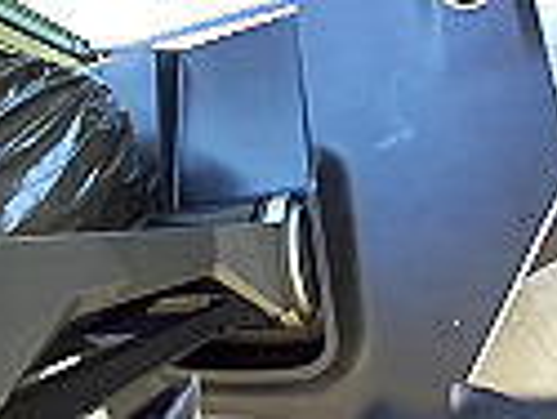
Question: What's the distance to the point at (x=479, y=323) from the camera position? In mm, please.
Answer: Close to 357 mm.

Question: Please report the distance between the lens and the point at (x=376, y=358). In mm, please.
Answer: 377 mm, roughly.

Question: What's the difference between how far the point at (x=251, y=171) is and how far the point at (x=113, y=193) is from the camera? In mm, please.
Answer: I'd say 133 mm.

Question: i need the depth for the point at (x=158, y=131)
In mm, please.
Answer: That's 519 mm.

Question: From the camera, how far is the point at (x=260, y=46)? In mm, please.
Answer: The point at (x=260, y=46) sits about 511 mm away.

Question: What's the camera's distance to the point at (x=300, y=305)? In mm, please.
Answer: I'd estimate 341 mm.

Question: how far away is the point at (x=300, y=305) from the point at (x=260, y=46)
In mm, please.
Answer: About 337 mm apart.

